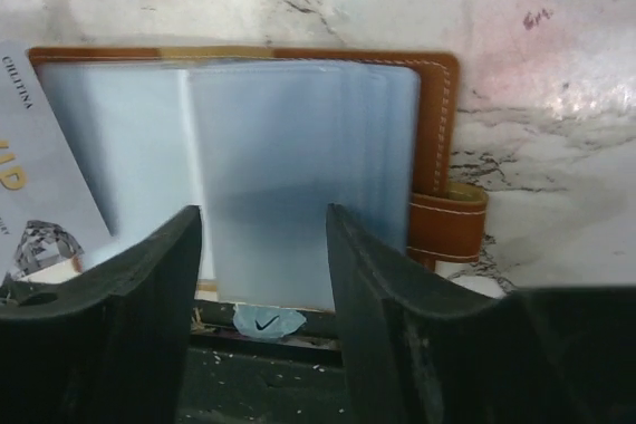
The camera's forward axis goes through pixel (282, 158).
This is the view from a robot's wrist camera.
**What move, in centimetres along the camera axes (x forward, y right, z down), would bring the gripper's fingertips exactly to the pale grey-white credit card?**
(0.3, -9.2, -1.4)

